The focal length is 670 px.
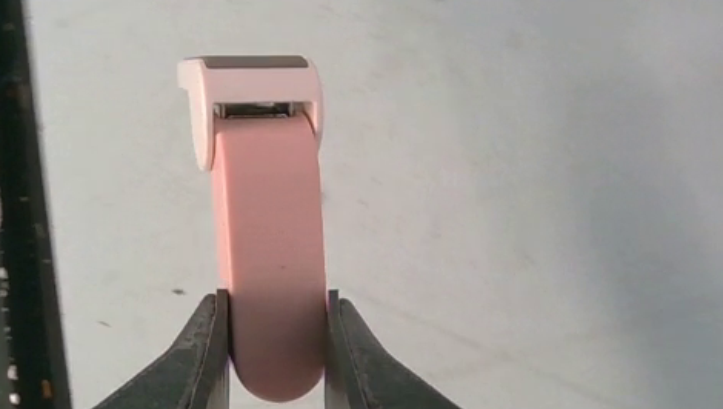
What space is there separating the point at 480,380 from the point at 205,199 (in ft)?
0.483

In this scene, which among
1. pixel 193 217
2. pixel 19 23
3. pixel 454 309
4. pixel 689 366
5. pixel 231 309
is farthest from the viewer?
pixel 19 23

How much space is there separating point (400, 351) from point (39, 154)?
22.6 cm

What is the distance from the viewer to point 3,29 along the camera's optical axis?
37.6 cm

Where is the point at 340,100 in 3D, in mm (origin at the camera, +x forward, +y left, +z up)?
(296, 10, 46)

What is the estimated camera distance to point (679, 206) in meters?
0.250

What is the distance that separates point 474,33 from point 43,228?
0.239m

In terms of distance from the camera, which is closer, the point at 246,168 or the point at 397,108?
the point at 246,168

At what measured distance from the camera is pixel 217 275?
0.299 meters

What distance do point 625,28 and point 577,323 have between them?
11.4 cm

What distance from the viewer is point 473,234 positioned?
269 mm

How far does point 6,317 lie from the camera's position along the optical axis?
0.330 meters

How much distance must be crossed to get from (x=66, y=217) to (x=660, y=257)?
27.2cm

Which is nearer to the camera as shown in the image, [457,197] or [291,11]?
[457,197]

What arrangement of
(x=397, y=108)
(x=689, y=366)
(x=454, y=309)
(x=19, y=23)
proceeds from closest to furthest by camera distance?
(x=689, y=366), (x=454, y=309), (x=397, y=108), (x=19, y=23)

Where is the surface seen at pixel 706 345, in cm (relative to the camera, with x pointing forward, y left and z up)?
(23.9, -11.8, -4.9)

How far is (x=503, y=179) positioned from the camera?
0.884ft

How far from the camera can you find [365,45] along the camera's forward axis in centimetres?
29.7

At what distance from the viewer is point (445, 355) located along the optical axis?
26.4 centimetres

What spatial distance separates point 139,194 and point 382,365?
0.813ft

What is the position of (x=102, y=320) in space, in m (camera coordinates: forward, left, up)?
(0.313, 0.128, -0.057)

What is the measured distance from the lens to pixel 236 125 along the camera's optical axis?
5.58 inches

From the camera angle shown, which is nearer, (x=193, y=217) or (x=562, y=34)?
(x=562, y=34)
